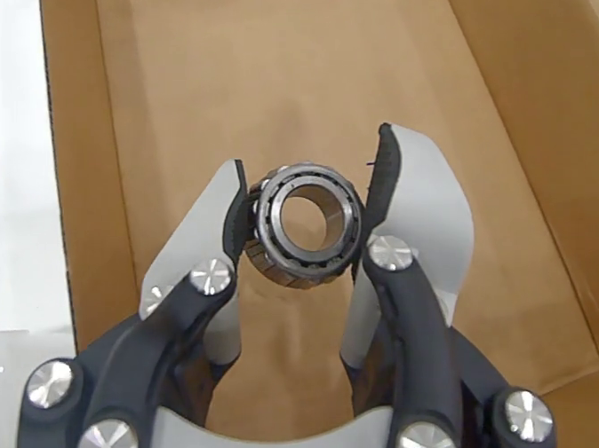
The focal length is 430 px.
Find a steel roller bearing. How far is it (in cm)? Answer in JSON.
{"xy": [290, 265], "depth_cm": 11.4}
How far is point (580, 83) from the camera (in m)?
0.173
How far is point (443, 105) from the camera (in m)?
0.221
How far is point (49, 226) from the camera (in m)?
0.210
